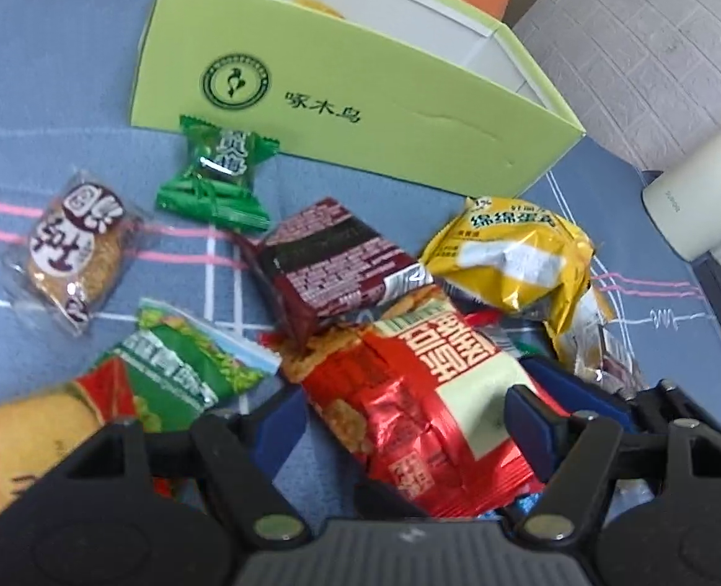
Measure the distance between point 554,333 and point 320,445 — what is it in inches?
4.85

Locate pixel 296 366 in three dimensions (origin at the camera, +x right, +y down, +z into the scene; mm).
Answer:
(-25, 29, 178)

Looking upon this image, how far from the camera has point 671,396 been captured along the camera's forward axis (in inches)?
6.43

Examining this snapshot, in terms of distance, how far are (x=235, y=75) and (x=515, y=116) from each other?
6.57 inches

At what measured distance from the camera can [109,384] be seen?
0.126 meters

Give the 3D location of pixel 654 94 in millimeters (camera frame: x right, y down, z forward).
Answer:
(524, -363, 657)

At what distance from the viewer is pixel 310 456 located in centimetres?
17.6

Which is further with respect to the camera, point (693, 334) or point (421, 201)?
point (693, 334)

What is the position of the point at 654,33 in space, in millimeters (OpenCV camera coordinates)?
(545, -501, 646)

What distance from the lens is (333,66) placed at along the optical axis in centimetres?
21.2

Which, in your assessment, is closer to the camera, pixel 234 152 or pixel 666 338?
pixel 234 152

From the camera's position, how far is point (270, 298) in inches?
7.45

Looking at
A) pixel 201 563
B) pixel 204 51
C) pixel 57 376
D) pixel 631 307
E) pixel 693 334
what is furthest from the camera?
pixel 693 334

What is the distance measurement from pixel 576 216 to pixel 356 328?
12.67 inches

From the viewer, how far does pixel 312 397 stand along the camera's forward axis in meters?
0.170

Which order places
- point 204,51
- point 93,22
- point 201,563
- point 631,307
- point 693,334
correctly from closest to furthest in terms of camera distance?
point 201,563 → point 204,51 → point 93,22 → point 631,307 → point 693,334

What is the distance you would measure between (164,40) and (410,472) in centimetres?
20.9

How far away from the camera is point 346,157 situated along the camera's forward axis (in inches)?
10.70

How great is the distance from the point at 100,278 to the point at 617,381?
25.3 centimetres

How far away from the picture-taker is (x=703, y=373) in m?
0.393

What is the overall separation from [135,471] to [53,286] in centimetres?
9.9

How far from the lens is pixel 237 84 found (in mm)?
210

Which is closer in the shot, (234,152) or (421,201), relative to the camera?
(234,152)
